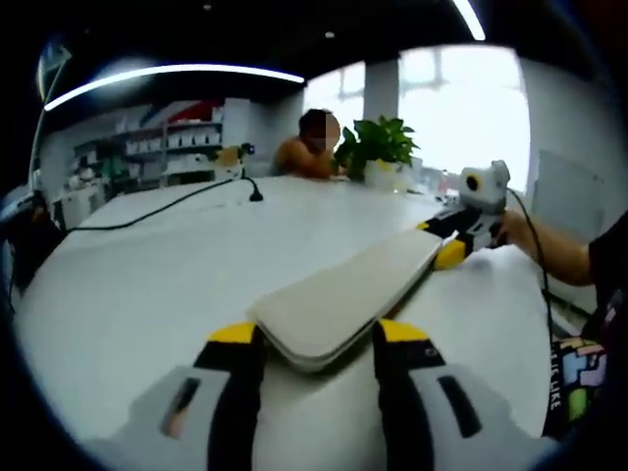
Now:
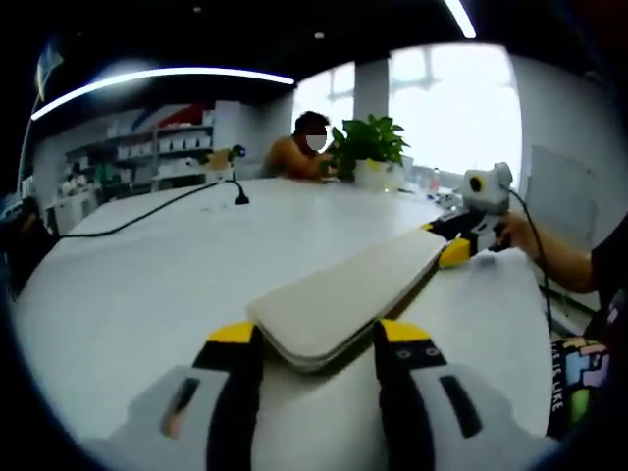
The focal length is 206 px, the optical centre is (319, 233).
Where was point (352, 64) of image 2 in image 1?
[362, 64]
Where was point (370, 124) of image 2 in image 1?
[380, 125]
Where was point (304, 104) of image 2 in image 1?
[314, 103]
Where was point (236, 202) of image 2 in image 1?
[250, 199]
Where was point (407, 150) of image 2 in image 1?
[417, 152]
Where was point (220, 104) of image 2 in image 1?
[229, 101]
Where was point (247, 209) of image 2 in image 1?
[258, 206]
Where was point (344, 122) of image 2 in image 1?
[355, 122]
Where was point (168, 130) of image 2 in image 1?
[177, 127]
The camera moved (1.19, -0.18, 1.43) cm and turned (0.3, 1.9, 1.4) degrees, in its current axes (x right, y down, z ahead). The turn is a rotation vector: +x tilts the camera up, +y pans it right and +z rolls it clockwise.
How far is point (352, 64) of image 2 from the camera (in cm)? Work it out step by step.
Match in image 1: (362, 64)
Lens distortion: too large to triangulate
Depth ~ 246.3 cm
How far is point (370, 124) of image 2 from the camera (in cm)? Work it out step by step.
Match in image 1: (380, 125)
Lens distortion: too large to triangulate
Depth ~ 86.8 cm
